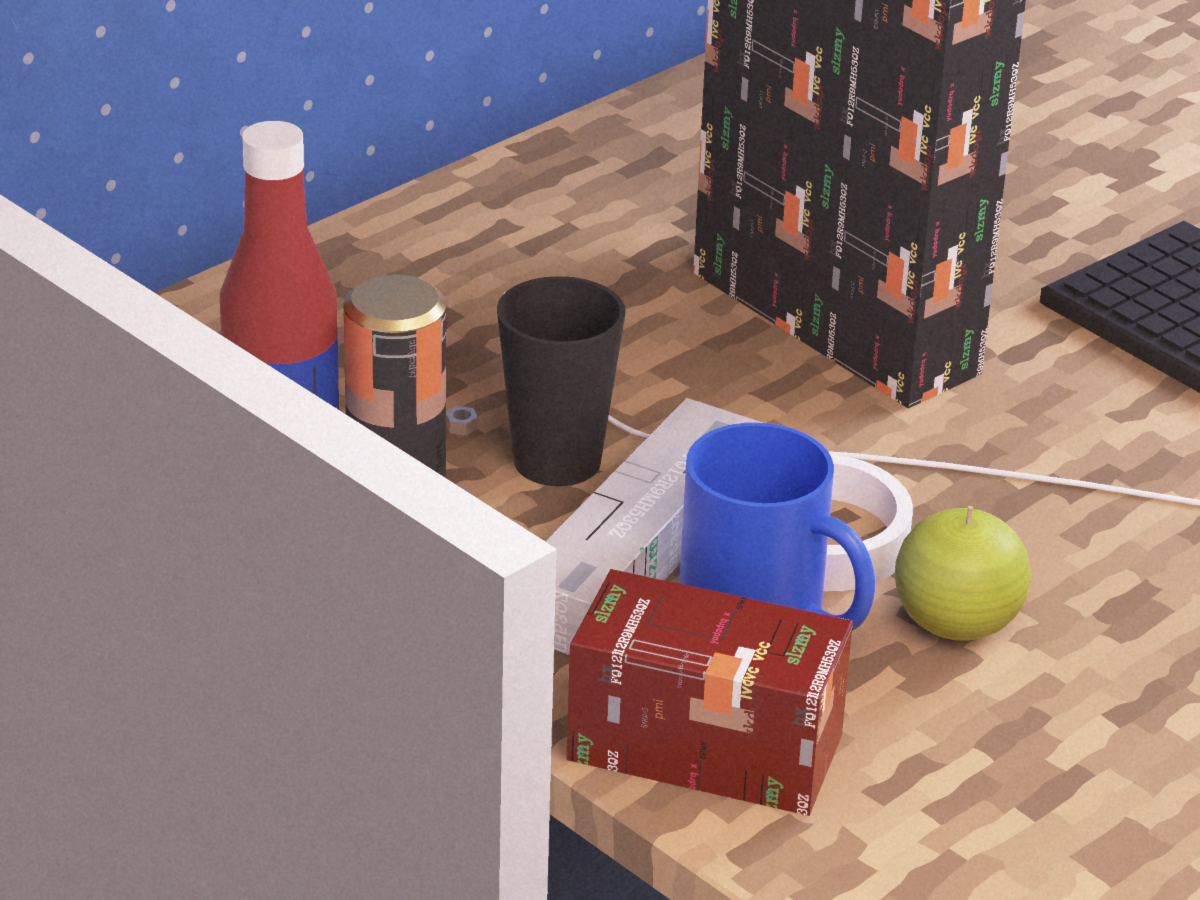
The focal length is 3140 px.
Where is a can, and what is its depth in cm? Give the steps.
Location: (398, 364)
Edge pixels: (345, 376), (445, 376)
Size in pixels = 445 - 345 = 100 px
Real size ~ 5.2 cm
Distance from the camera = focal length * real size / size in pixels = 3140 * 5.2 / 100 = 163.3 cm
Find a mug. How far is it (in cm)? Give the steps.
Location: (766, 534)
Edge pixels: (684, 491), (861, 540)
Size in pixels = sqrt((861 - 684)**2 + (540 - 491)**2) = 184 px
Real size ~ 9.2 cm
Distance from the camera = focal length * real size / size in pixels = 3140 * 9.2 / 184 = 157.0 cm
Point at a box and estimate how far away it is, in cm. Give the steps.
Location: (708, 691)
Edge pixels: (569, 662), (842, 720)
Size in pixels = sqrt((842 - 569)**2 + (720 - 662)**2) = 279 px
Real size ~ 13.7 cm
Distance from the camera = focal length * real size / size in pixels = 3140 * 13.7 / 279 = 154.2 cm
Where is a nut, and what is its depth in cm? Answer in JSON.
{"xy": [461, 420], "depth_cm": 175.5}
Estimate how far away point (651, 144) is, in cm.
204.2
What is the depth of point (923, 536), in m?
1.593
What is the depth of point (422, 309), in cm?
161.4
